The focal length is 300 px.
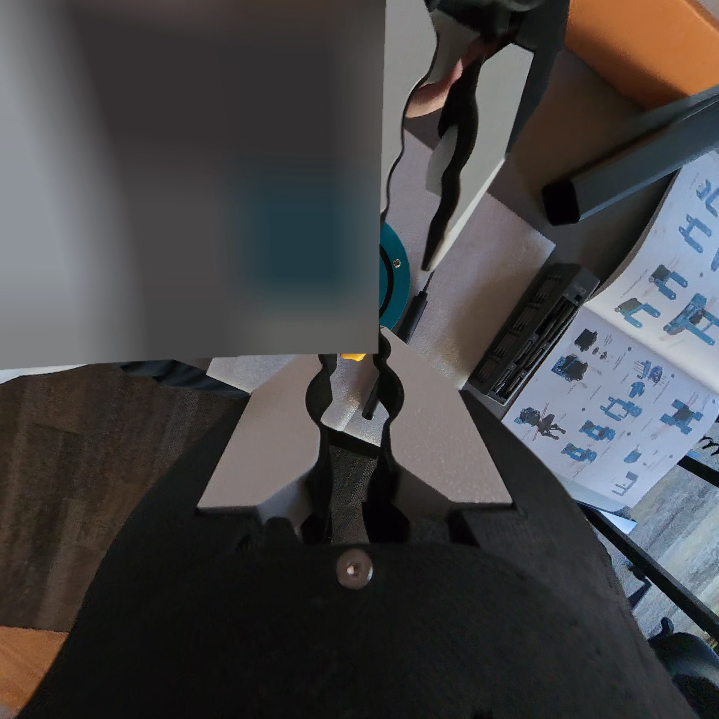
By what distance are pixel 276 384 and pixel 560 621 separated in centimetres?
8.4

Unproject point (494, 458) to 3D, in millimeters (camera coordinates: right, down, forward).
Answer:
(33, 24, 74)

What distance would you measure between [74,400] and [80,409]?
0.036 m

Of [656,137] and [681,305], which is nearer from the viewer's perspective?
[656,137]

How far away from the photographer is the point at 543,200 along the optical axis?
0.327 m

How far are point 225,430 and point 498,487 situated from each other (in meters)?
0.069

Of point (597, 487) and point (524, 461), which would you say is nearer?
point (524, 461)

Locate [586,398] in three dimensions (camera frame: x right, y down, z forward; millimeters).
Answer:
(309, 53, 409)

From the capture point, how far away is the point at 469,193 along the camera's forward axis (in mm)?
154

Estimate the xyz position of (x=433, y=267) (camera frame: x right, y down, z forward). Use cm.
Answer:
(4.3, -5.3, 17.4)

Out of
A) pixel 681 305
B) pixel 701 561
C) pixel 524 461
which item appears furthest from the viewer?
pixel 701 561

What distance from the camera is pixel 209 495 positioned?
6.6 cm

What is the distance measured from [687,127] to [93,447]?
61.63 inches

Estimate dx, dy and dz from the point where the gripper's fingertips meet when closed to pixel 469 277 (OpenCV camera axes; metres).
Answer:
(0.126, -0.079, 0.188)

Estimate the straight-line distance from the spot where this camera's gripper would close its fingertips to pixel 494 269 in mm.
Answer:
260

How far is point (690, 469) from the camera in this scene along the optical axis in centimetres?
122.3

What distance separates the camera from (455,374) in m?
0.376

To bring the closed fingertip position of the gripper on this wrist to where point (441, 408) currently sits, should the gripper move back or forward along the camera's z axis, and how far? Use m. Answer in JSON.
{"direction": "back", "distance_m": 0.065}

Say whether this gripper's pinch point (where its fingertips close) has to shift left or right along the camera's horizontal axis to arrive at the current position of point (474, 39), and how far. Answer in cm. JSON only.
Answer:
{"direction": "right", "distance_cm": 5.9}

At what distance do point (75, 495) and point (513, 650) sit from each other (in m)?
1.576

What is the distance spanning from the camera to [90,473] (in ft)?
3.583

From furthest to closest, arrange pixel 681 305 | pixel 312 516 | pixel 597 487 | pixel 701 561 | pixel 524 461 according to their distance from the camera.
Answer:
pixel 701 561
pixel 312 516
pixel 597 487
pixel 681 305
pixel 524 461

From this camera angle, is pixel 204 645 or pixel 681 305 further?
pixel 681 305

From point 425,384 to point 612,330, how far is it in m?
0.418

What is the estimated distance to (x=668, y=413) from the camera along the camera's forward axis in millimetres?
422

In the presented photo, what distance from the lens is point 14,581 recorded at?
118.1cm

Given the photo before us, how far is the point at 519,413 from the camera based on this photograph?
0.411 meters
